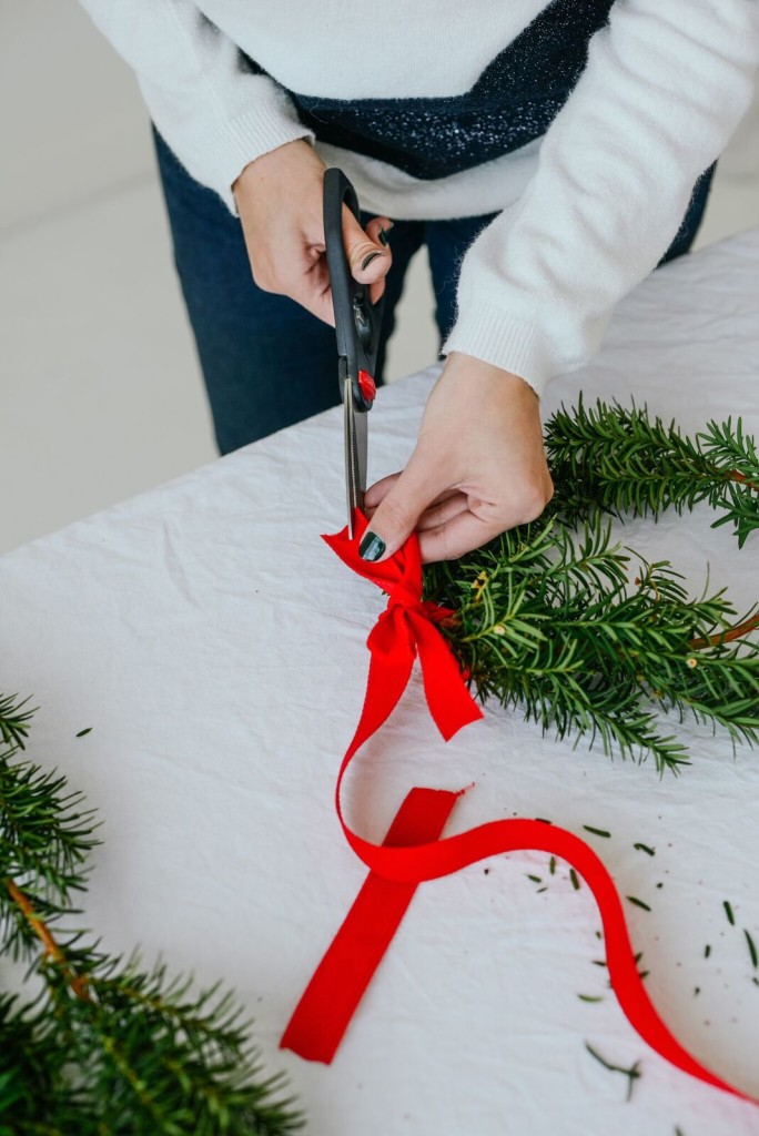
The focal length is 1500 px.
The ribbon tail located at <362, 936> and the metal scissor blade located at <353, 456>: which of them is farther from the lens?
the metal scissor blade
Which is further off, the dark blue jeans located at <273, 328> or the sweater cuff located at <504, 344>?
the dark blue jeans
Let me know the depth of the scissors located at <351, 337>.
844 millimeters
